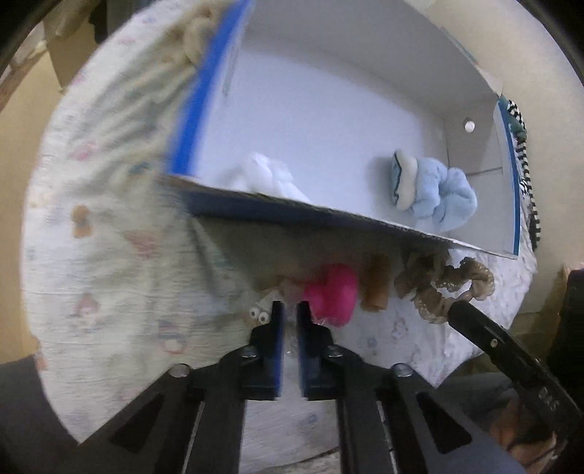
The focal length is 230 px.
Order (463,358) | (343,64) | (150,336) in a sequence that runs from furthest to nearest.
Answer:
(463,358) → (343,64) → (150,336)

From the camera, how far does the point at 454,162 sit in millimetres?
260

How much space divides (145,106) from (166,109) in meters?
0.023

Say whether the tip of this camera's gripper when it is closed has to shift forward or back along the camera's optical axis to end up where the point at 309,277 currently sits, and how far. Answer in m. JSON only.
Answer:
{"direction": "forward", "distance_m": 0.049}

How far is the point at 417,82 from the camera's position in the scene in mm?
205

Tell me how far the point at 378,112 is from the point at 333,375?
270 mm

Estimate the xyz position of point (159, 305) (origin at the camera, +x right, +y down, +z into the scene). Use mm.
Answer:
(-89, 39, 132)

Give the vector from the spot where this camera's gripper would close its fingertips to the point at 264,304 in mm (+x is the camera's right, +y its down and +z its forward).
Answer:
(-17, 5, 23)

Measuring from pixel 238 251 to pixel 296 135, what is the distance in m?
0.116

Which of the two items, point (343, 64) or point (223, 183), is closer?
point (223, 183)

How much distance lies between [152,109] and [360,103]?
21.8 cm

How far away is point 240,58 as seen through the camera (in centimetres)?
16.1

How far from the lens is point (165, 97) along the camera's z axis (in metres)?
0.156

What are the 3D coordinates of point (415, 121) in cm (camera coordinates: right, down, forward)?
(17.5, -17.6, 24.1)

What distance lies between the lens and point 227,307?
0.150m

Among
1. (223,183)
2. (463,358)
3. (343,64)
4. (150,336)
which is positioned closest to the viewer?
(150,336)

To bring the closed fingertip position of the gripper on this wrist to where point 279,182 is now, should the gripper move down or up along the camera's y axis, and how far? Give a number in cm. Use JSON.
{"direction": "up", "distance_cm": 8.3}

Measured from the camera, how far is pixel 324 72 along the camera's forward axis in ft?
0.627

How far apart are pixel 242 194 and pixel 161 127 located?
16.4 cm

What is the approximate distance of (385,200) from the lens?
22.1 cm

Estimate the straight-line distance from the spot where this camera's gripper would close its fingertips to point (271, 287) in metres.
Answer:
0.038

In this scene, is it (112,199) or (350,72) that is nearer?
(112,199)

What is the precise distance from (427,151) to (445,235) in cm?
12.4

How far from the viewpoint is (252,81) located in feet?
0.549

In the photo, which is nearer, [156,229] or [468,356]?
[156,229]

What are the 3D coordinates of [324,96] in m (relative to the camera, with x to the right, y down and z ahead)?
(0.036, -0.157, 0.192)

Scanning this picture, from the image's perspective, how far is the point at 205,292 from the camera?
0.474 ft
